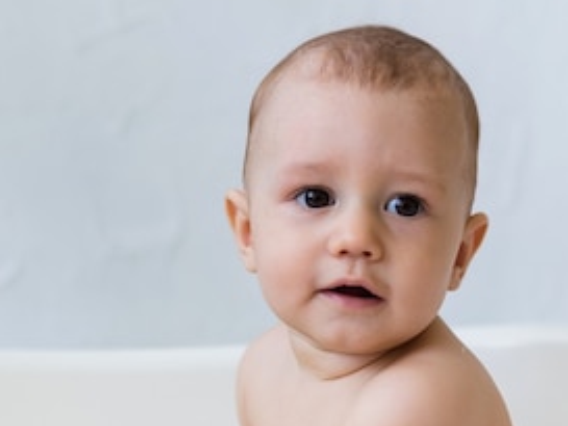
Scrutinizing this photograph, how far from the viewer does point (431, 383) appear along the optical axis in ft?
3.25

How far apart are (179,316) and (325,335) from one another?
1.15 m

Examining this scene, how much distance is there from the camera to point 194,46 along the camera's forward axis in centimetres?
205

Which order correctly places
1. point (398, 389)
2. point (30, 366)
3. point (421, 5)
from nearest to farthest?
point (398, 389) < point (30, 366) < point (421, 5)

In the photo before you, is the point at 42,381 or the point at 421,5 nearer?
the point at 42,381

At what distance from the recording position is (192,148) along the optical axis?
208 cm

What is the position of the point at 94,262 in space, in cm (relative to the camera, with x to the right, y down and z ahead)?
(-27, 7, 212)

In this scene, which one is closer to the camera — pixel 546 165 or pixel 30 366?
pixel 30 366

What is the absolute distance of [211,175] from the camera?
2.09 m

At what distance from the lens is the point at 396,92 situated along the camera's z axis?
99 centimetres

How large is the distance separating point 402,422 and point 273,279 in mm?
135

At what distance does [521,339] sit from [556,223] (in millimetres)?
761

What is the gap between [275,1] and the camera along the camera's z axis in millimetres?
2040

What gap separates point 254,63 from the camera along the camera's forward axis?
6.76ft

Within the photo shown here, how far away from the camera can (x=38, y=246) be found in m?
2.11

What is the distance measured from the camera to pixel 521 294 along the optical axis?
84.4 inches

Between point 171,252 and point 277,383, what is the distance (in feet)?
3.28

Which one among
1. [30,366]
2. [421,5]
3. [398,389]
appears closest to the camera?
[398,389]

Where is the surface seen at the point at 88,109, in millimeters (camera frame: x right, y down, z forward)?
(-268, -143, 2059)

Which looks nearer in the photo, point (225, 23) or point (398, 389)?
point (398, 389)

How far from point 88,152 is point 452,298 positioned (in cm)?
56

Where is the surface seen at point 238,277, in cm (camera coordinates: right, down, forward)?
(-7, 9, 214)

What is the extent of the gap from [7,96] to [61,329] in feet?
1.13
